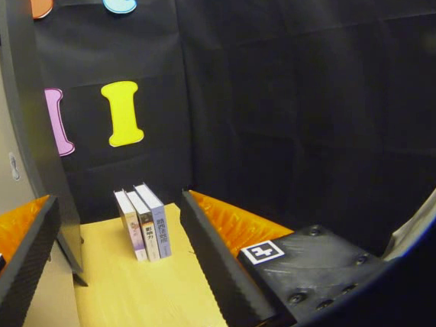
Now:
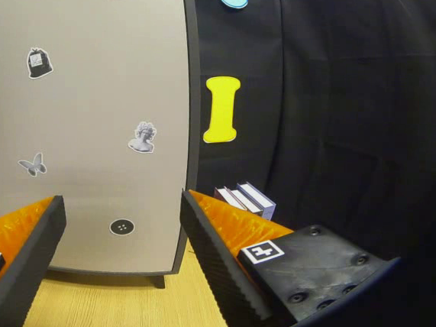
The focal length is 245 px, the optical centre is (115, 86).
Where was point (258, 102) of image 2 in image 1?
[161, 100]
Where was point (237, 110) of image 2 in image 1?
[140, 111]
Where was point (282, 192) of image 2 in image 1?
[209, 185]
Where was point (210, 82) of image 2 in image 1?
[105, 90]
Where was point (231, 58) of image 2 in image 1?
[124, 62]
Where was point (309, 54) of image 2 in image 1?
[207, 46]
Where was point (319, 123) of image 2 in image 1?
[230, 114]
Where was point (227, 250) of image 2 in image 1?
on the gripper
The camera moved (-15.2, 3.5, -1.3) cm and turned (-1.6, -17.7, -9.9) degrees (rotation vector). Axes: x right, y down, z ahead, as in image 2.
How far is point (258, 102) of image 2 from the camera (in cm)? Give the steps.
Same point in image 1: (161, 100)
Lens distortion: too large to triangulate
Estimated depth ≈ 107.9 cm
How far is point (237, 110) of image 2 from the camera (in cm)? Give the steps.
Same point in image 1: (140, 111)
Lens distortion: too large to triangulate
Estimated depth ≈ 107.6 cm
